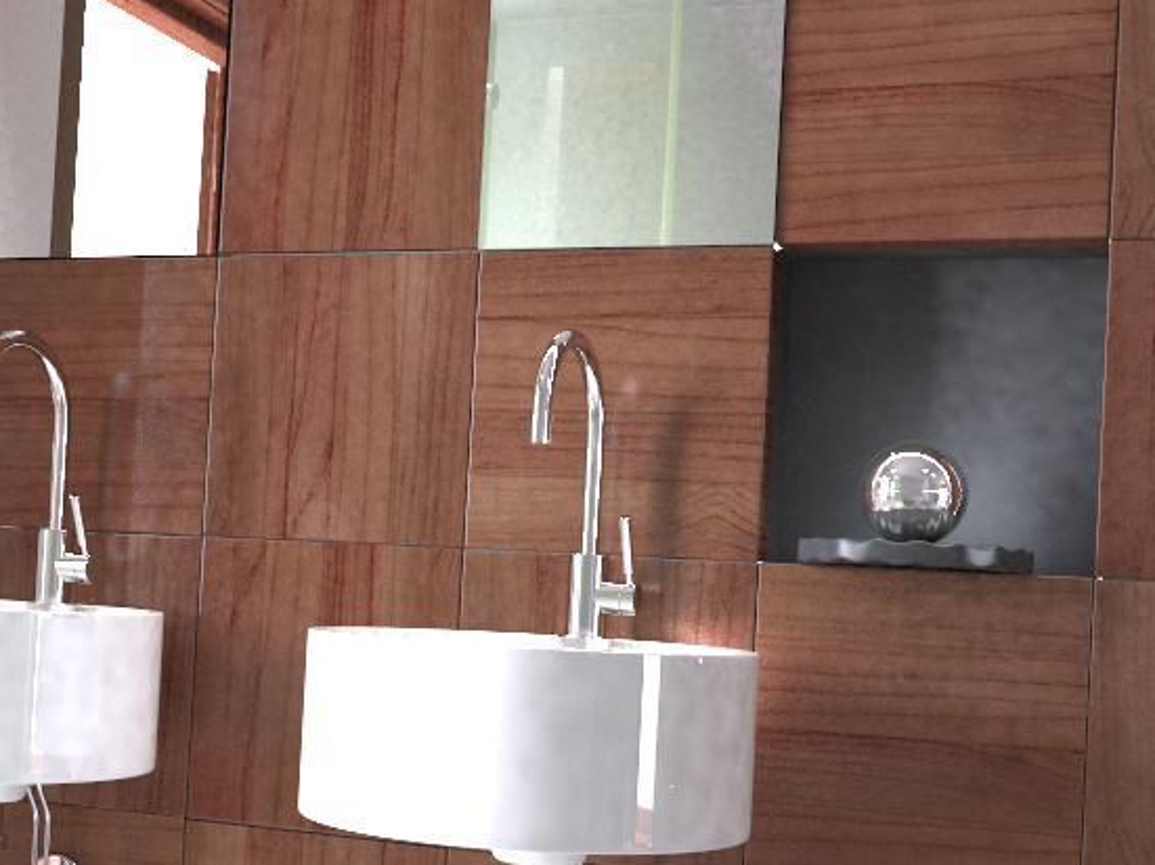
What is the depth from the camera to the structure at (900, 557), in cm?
180.1
